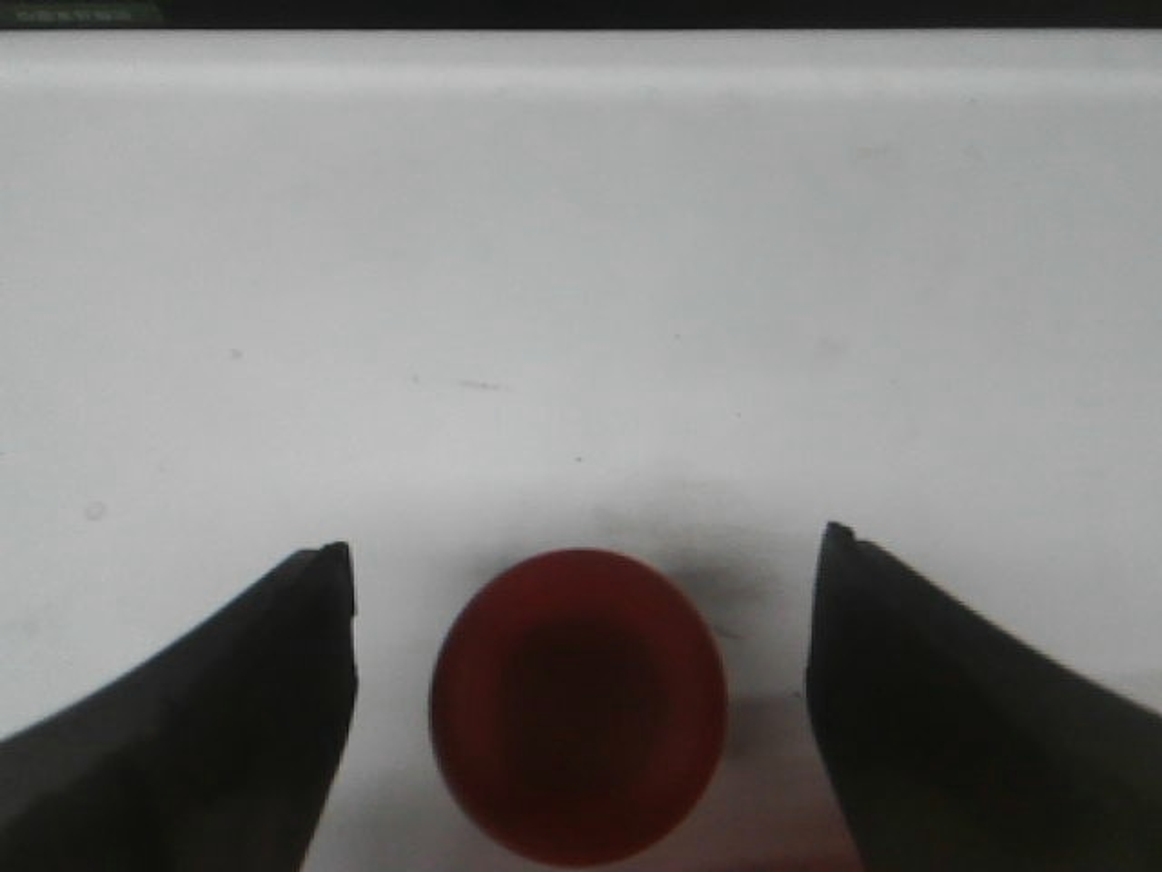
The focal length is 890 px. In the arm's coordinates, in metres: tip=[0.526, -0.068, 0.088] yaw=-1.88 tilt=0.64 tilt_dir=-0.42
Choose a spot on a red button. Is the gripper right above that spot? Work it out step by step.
Red button: pixel (578, 685)
Going straight down, the gripper lands at: (579, 653)
Offset right in the picture ≈ 0.000 m
Offset up in the picture ≈ -0.003 m
Picture right, in the arm's axes = (cos(yaw), sin(yaw)) = (cos(-1.88), sin(-1.88)) = (-0.304, -0.953)
Picture up, in the arm's axes = (-sin(yaw), cos(yaw)) = (0.953, -0.304)
Move = offset right * picture right + offset up * picture up = 0.000 * (-0.304, -0.953) + (-0.003) * (0.953, -0.304) = (-0.003, 0.001) m
Target = tip + move = (0.526, -0.068) + (-0.003, 0.001) = (0.523, -0.067) m
Distance to move = sqrt((-0.003)^2 + 0.001^2) = 0.003 m
Lined up (within 0.02 m)? 0.003 < 0.02, so yes
